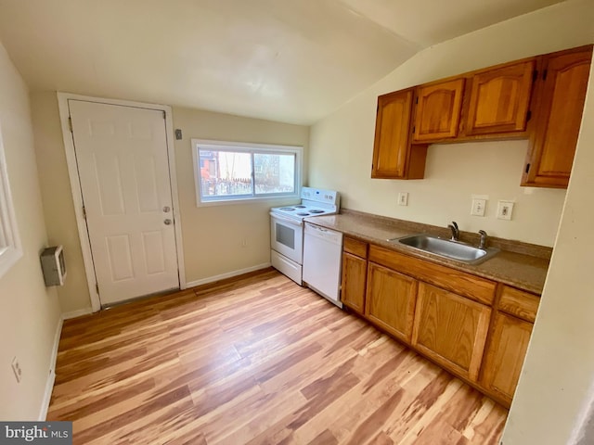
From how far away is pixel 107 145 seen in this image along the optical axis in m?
2.32

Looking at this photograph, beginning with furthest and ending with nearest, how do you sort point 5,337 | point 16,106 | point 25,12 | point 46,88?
point 46,88 → point 16,106 → point 25,12 → point 5,337

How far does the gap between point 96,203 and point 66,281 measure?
80 centimetres

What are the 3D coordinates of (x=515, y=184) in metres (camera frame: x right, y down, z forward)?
(1.58, -0.27, 1.77)

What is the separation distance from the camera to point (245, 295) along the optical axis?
9.38 ft

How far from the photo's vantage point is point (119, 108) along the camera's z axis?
2334 mm

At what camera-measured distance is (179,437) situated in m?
1.36

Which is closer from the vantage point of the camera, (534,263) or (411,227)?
(534,263)

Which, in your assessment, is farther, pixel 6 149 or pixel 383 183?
pixel 383 183

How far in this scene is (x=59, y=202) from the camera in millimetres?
2213

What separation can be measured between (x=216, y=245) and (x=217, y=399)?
1825mm

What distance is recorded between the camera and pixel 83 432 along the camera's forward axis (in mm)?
1375

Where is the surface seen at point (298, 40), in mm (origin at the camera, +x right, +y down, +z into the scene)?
(10, -1364, 1837)

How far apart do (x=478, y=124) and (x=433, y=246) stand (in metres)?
1.03

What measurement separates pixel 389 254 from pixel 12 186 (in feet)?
8.38

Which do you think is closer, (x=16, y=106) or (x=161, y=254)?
(x=16, y=106)

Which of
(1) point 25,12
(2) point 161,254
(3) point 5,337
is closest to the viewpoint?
(3) point 5,337

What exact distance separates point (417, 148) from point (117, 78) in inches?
102

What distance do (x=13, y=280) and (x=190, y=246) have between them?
1.68 m

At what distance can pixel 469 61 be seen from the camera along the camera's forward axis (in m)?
1.92

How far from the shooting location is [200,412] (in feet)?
4.96

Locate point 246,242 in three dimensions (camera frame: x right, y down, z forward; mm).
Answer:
(-691, 273, 3357)

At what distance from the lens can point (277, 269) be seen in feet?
11.6
